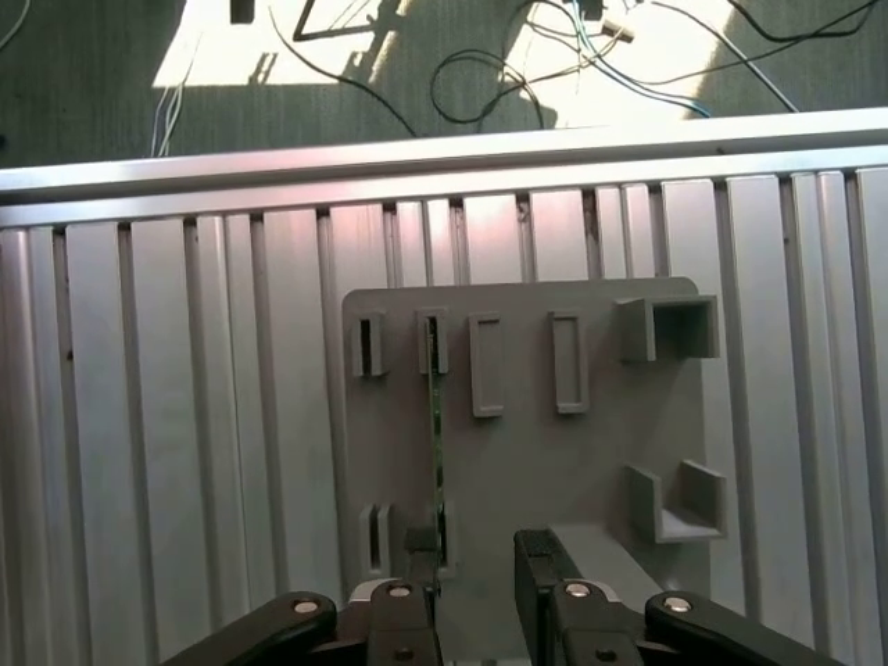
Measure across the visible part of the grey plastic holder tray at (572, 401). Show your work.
Real size ≈ 21.2 cm
Opposite edges: (341, 477), (704, 463)
Size in pixels = √((704 - 341)² + (477 - 463)²) = 363 px
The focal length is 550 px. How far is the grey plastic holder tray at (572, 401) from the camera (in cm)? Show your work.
Depth = focal length · real size / size in pixels = 550 · 21.2 / 363 = 32.1 cm
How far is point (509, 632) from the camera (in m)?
0.317
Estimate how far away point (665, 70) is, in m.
1.175
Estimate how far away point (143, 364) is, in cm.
32.6
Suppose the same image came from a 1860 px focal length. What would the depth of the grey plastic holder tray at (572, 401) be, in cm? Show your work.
Depth = focal length · real size / size in pixels = 1860 · 21.2 / 363 = 108.6 cm
